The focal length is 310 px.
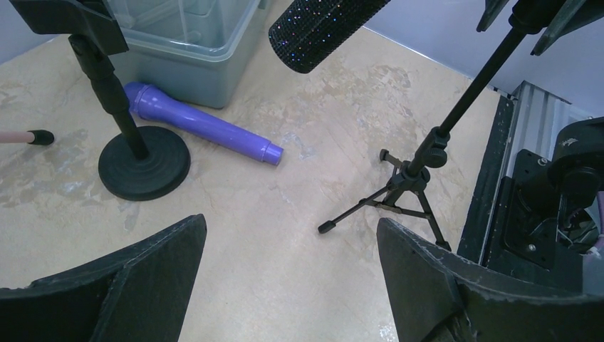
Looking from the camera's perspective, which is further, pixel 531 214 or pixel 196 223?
pixel 531 214

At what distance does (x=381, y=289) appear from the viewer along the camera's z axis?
0.370 metres

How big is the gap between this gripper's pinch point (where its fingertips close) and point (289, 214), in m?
0.255

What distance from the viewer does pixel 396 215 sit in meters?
0.425

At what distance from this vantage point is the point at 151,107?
1.348 feet

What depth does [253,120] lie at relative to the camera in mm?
472

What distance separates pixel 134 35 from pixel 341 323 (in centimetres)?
41.2

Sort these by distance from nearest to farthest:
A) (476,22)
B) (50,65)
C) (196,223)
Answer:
(196,223) < (50,65) < (476,22)

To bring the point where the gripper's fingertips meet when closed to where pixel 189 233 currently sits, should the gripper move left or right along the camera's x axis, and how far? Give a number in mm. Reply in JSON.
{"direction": "left", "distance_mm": 41}

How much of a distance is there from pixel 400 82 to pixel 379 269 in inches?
14.06

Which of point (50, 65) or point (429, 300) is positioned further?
point (50, 65)

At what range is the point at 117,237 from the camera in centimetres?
35.2

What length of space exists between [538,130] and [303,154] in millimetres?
446

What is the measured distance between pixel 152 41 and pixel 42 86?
0.718 ft

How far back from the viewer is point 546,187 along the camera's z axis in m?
0.413

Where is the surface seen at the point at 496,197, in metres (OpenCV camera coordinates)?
(0.295, 0.039, 0.472)

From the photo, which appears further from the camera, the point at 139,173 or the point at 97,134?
the point at 97,134

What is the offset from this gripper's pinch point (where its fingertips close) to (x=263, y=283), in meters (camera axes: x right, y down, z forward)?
(-0.042, 0.103, 0.204)

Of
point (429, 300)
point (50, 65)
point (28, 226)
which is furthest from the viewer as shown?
point (50, 65)

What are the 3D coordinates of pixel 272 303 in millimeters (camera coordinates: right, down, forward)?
(-37, 147, 342)

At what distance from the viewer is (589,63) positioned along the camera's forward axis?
1.799 feet

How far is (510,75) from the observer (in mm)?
624

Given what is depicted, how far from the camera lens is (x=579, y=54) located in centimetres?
54.6

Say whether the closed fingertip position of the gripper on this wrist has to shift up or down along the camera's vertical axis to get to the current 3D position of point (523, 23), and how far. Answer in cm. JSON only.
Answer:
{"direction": "up", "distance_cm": 12.0}

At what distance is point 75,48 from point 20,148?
0.238 m

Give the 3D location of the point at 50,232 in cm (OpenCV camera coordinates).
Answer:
(-28.8, 6.8, 34.4)

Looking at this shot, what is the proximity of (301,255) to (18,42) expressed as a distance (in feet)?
1.729
